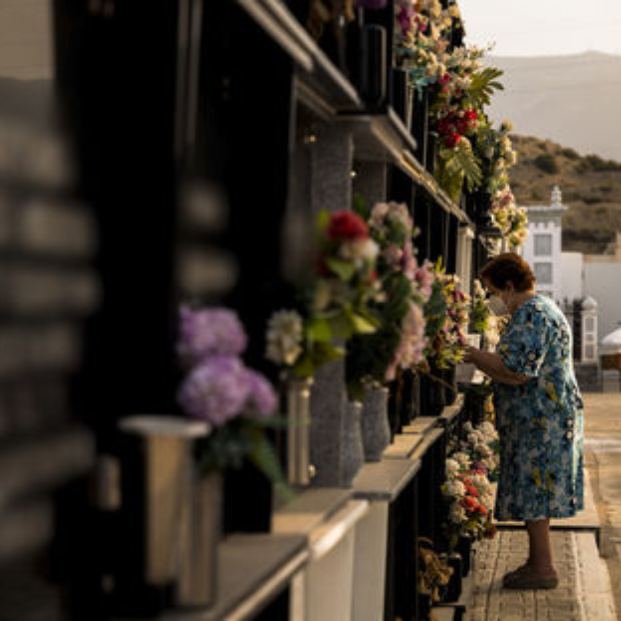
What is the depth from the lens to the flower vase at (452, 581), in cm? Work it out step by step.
Edges: (455, 553), (449, 602)
Real size parallel to the image plane ≈ 25.4 cm
Size in the image = sqrt((455 - 449)^2 + (602 - 553)^2) = 49 px
Focal length ≈ 1310 px
Distance = focal length * real size / size in the image = 1310 * 25.4 / 49 = 679.1 cm
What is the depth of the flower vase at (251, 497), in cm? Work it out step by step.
Edges: (248, 461), (248, 533)
Real size parallel to the image plane ≈ 15.9 cm
Size in the image = 533 - 461 = 72 px
Distance = focal length * real size / size in the image = 1310 * 15.9 / 72 = 289.3 cm
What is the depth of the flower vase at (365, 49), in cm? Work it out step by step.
Edges: (371, 0), (370, 110)
Real size parallel to the image plane ≈ 32.9 cm
Size in the image = sqrt((371 - 370)^2 + (110 - 0)^2) = 110 px
Distance = focal length * real size / size in the image = 1310 * 32.9 / 110 = 391.8 cm
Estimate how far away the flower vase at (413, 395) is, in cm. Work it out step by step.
Edges: (413, 371), (410, 423)
Real size parallel to the image plane ≈ 25.0 cm
Size in the image = sqrt((413 - 410)^2 + (423 - 371)^2) = 52 px
Distance = focal length * real size / size in the image = 1310 * 25.0 / 52 = 629.8 cm
